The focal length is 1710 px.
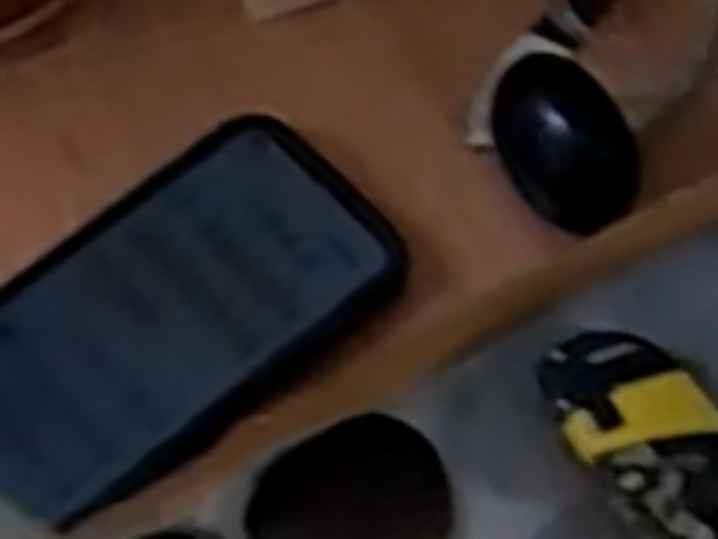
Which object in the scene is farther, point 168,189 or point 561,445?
point 168,189

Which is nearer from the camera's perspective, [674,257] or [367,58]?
[674,257]

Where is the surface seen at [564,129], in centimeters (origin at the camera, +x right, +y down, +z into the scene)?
(6.4, -4.4, 53.5)

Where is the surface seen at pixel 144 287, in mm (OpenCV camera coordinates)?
(-66, 6, 540)

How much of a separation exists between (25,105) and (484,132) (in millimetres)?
158

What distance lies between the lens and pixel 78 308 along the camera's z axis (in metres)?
0.540

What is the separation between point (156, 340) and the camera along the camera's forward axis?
0.534 m

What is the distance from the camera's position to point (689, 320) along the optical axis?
48.5 centimetres

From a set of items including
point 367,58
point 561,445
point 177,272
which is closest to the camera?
point 561,445

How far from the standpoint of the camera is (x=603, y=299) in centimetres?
49.3

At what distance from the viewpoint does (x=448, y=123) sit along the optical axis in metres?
0.576

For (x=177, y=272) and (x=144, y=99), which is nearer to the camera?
(x=177, y=272)

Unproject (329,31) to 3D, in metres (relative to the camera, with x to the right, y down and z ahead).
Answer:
(-0.010, -0.083, 0.602)

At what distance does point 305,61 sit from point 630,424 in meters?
0.206

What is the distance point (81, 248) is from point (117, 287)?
18 millimetres

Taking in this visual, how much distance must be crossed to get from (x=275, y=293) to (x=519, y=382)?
9.1 cm

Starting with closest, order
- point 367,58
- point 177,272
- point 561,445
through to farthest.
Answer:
1. point 561,445
2. point 177,272
3. point 367,58

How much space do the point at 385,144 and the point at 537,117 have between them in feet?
0.203

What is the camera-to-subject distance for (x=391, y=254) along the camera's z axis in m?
0.533

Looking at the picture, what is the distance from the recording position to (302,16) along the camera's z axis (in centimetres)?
60.1

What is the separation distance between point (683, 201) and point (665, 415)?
7.0 centimetres

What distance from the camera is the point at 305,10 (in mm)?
601

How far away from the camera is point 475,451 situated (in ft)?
1.571
